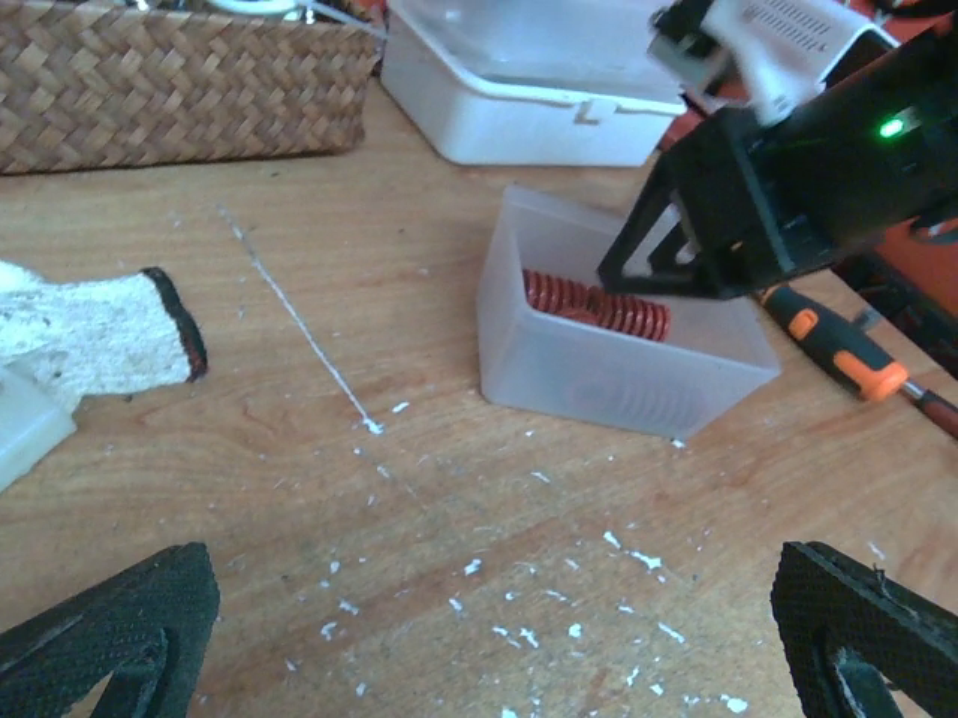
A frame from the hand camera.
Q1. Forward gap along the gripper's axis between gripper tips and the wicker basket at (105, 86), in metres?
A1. 0.243

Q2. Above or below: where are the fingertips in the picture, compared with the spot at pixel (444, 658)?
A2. above

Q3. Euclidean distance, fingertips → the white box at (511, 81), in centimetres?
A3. 41.5

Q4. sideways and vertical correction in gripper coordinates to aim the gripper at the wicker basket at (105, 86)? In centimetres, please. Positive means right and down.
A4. [-19.3, -7.3]

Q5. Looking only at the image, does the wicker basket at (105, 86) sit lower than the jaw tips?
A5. no

